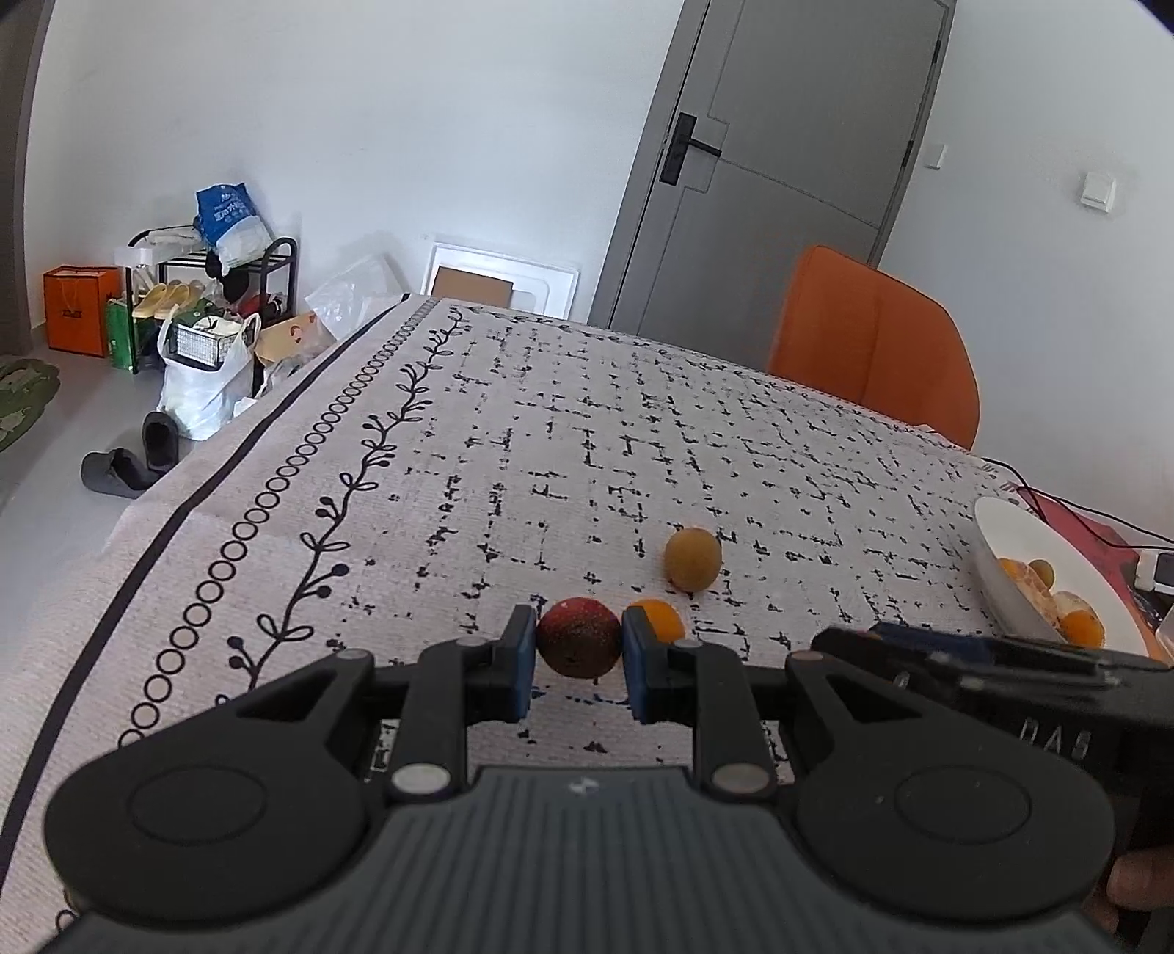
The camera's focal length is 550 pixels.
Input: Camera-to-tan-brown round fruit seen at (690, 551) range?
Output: about 22.8 centimeters
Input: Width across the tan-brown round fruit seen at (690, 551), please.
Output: about 2.5 centimeters
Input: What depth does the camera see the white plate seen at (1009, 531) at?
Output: about 34.1 centimeters
